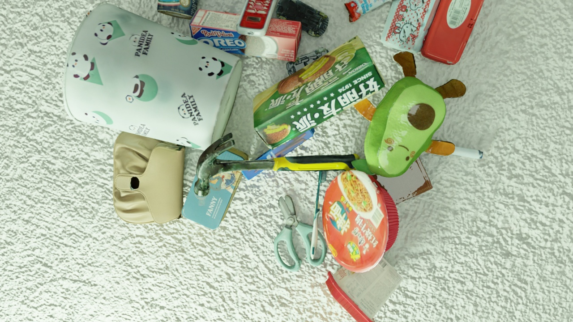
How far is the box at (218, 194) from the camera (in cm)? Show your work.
Edge pixels: (233, 148), (199, 224)
Physical size: about 17.5 cm
Size in the image = sqrt((233 - 199)^2 + (224 - 148)^2) = 83 px
Focal length: about 410 px
Depth = focal length * physical size / size in the image = 410 * 17.5 / 83 = 86.4 cm
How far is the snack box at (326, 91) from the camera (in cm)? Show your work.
Edge pixels: (254, 127), (373, 60)
Physical size: about 25.2 cm
Size in the image = sqrt((373 - 254)^2 + (127 - 60)^2) = 137 px
Depth = focal length * physical size / size in the image = 410 * 25.2 / 137 = 75.4 cm
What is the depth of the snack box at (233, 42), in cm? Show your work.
Edge pixels: (189, 26), (300, 40)
Physical size: about 21.4 cm
Size in the image = sqrt((300 - 189)^2 + (40 - 26)^2) = 112 px
Depth = focal length * physical size / size in the image = 410 * 21.4 / 112 = 78.3 cm
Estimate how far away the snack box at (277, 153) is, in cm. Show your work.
Edge pixels: (243, 175), (312, 128)
Physical size: about 16.7 cm
Size in the image = sqrt((312 - 243)^2 + (175 - 128)^2) = 83 px
Depth = focal length * physical size / size in the image = 410 * 16.7 / 83 = 82.5 cm
